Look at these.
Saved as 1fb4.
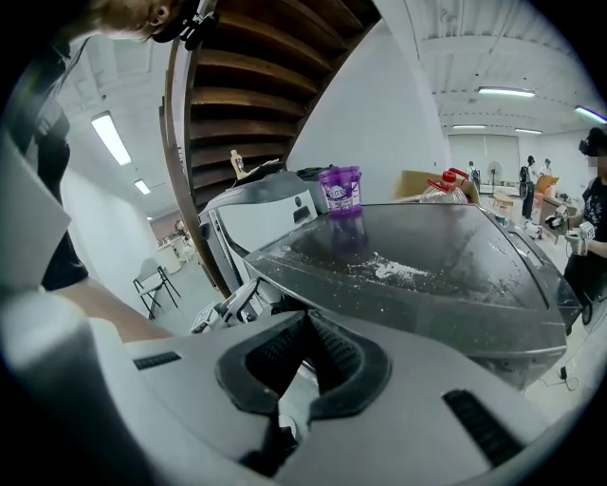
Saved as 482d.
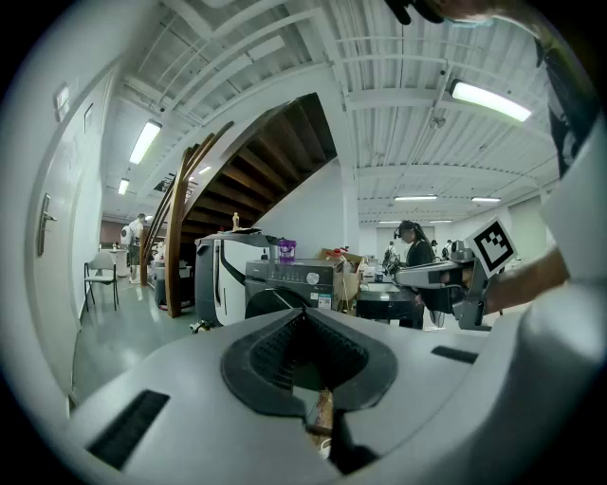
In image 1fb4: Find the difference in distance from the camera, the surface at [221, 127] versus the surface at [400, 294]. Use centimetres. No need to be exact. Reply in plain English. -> Something like 76 cm.
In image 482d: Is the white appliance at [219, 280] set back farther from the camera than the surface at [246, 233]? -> nope
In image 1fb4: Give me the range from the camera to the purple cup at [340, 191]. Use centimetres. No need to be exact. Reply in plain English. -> The camera is 50 cm from the purple cup at [340, 191].
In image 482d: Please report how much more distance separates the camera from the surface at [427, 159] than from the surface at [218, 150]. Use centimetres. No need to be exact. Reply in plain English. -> Close to 64 cm.
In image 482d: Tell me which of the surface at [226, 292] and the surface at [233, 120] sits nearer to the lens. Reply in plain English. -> The closer one is the surface at [226, 292].
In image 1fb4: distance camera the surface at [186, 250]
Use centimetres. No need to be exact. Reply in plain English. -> Depth: 339 cm.
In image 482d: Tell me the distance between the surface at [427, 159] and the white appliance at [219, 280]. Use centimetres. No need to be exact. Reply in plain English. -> Just about 374 cm.
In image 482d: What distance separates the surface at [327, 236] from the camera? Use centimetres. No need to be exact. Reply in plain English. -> I'd say 217 cm.
